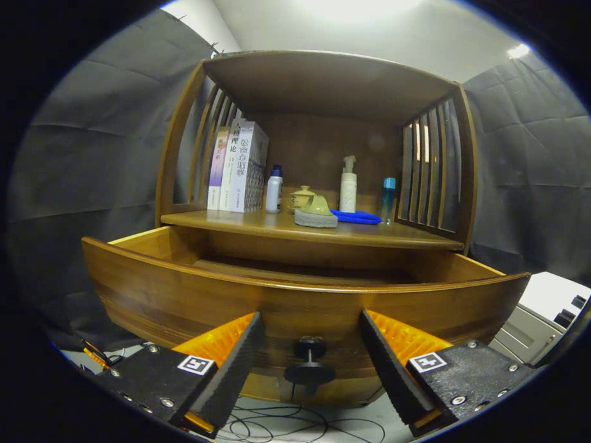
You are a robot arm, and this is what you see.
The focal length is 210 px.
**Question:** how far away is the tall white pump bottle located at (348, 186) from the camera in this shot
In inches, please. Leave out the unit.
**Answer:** 21.2

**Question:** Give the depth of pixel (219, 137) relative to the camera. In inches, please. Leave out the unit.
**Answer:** 18.0

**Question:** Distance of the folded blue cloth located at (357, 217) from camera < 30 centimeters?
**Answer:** no

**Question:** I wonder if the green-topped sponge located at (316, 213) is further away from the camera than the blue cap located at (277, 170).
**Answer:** no

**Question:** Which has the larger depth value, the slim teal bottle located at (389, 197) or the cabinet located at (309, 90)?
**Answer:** slim teal bottle

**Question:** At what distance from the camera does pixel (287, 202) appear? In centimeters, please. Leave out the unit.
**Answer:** 63.6

